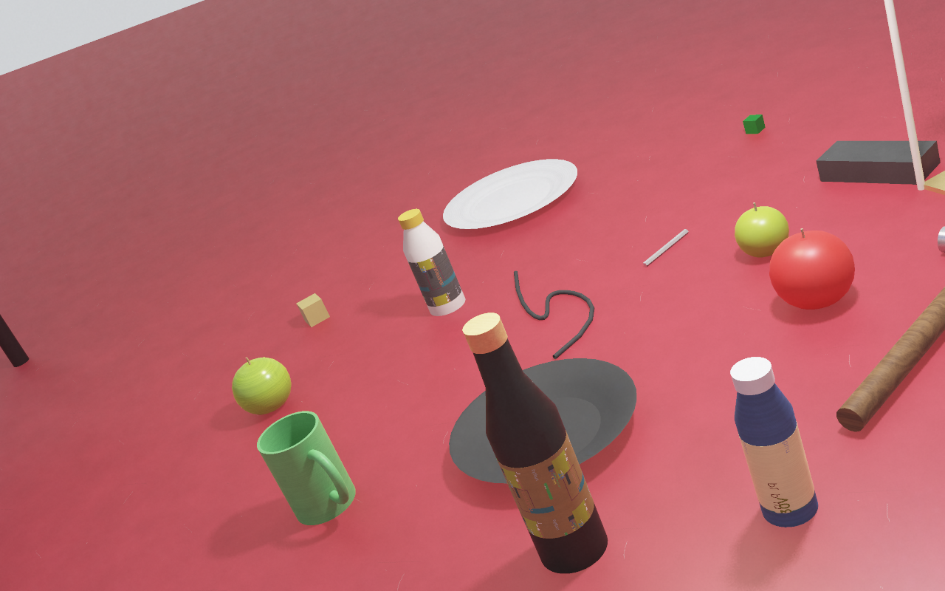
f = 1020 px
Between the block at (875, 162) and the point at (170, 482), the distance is 0.92m.
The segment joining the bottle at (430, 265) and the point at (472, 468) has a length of 0.38m.
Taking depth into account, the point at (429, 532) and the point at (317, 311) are 0.56m apart.
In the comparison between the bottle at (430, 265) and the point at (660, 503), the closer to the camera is the point at (660, 503).
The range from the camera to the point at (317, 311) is 1.45m.
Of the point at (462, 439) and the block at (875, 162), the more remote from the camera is the block at (875, 162).
